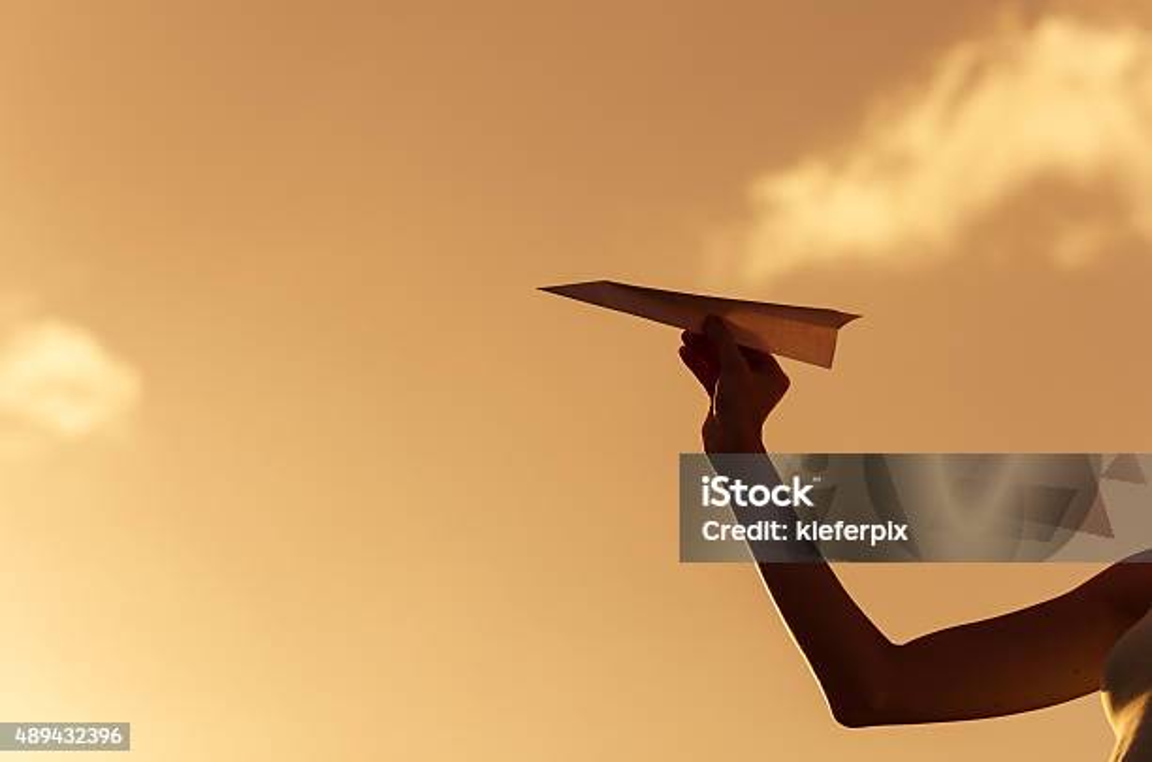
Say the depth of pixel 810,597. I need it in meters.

Looks like 1.85 m.

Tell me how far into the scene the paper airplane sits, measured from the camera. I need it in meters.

Roughly 1.96 m.

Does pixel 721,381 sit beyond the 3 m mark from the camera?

nope

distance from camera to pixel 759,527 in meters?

I'd say 1.80 m.

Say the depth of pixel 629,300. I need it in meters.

1.97 m from the camera.

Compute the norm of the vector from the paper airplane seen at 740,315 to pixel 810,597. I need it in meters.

Around 0.27 m.

